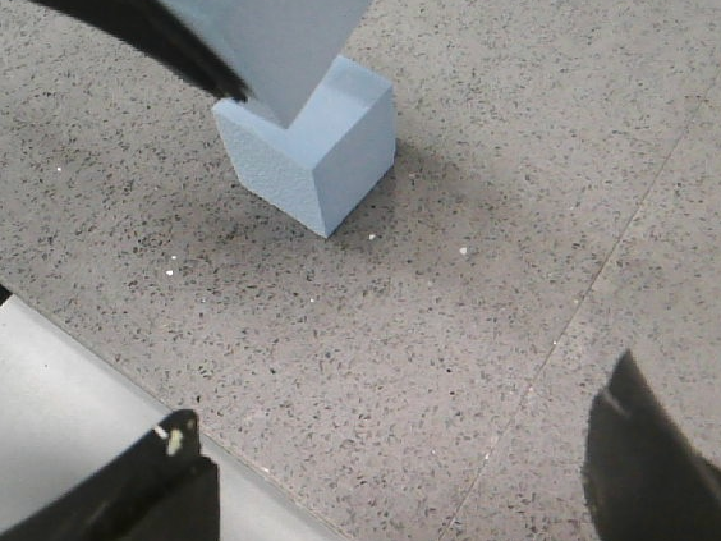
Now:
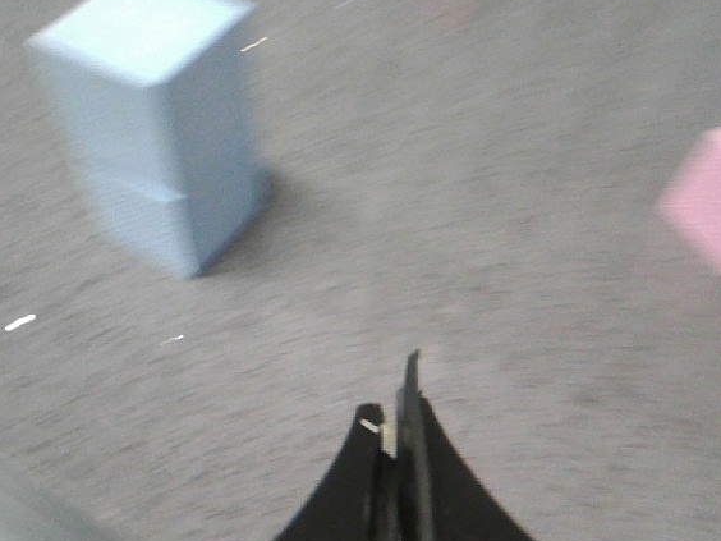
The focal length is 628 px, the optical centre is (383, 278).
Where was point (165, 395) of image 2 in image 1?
[308, 358]
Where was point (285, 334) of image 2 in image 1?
[425, 301]
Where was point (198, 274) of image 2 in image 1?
[337, 230]
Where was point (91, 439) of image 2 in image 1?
[241, 397]
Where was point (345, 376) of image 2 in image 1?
[487, 351]
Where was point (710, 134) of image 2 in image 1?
out of view
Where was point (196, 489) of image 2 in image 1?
[339, 456]
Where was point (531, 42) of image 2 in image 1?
out of view
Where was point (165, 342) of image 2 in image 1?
[307, 302]
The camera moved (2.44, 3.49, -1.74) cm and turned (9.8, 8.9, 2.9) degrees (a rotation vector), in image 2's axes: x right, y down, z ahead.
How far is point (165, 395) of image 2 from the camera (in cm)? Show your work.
Match in image 1: (308, 358)
Lens distortion: small
Corrected for the turn = (308, 358) rotated by (-9.8, -8.9, -2.9) degrees = (209, 482)
Disparity in y = 482 - 395 = 87 px
Pixels from centre = 482 - 278 = 204 px
Depth = (focal length · move down - pixels from centre · move ahead) / disparity = (628 · 3.49 - 204 · (-1.74)) / 87 = (2191.72 - (-354.96)) / 87 = 2546.68 / 87 = 29.3 cm
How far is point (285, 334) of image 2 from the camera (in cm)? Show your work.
Match in image 1: (425, 301)
Lens distortion: small
Corrected for the turn = (425, 301) rotated by (-9.8, -8.9, -2.9) degrees = (331, 411)
Disparity in y = 411 - 334 = 77 px
Pixels from centre = 411 - 278 = 133 px
Depth = (focal length · move down - pixels from centre · move ahead) / disparity = (628 · 3.49 - 133 · (-1.74)) / 77 = (2191.72 - (-231.42)) / 77 = 2423.14 / 77 = 31.5 cm
